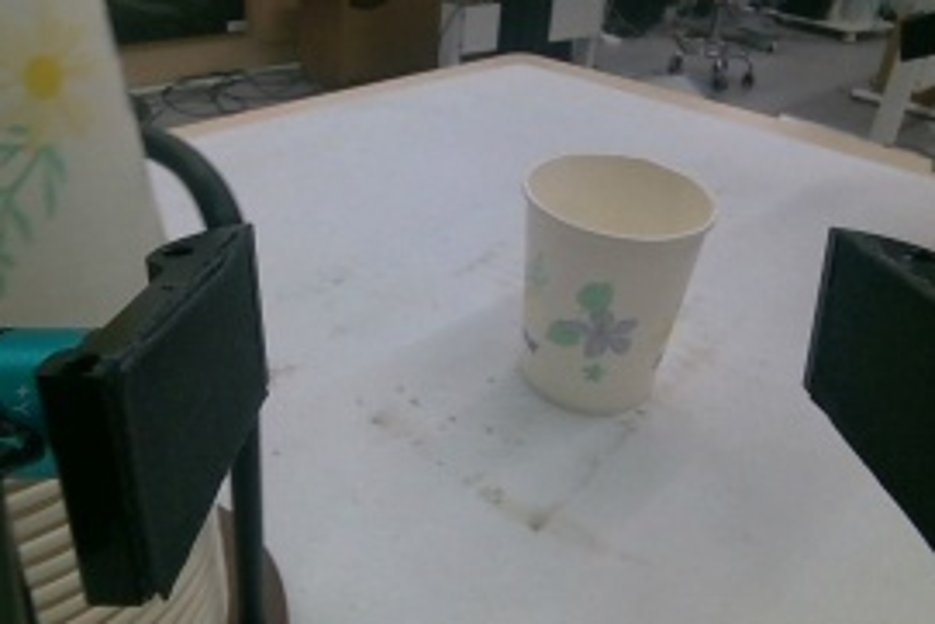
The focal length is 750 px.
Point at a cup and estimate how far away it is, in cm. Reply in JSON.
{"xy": [584, 267], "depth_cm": 24.8}
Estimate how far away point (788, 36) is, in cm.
436.4
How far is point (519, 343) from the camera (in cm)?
32.3
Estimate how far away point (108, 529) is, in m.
0.063
